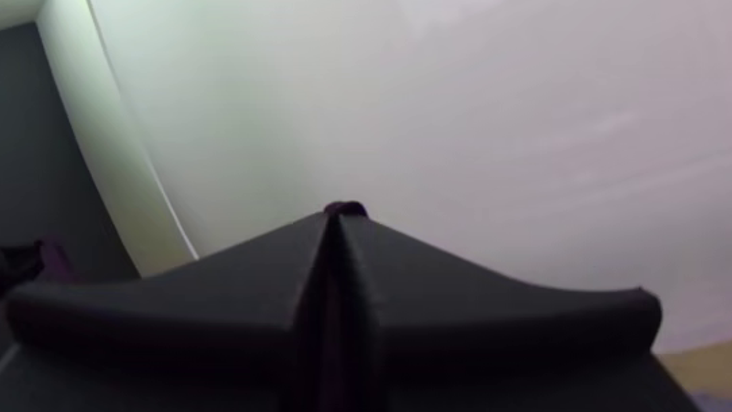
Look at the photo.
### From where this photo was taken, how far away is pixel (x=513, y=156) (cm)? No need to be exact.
Roughly 71 cm

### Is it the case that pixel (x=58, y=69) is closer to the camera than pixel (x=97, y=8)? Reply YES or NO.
NO

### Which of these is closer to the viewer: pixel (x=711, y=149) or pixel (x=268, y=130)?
Pixel (x=711, y=149)

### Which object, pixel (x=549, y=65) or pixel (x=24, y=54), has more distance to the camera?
Pixel (x=24, y=54)

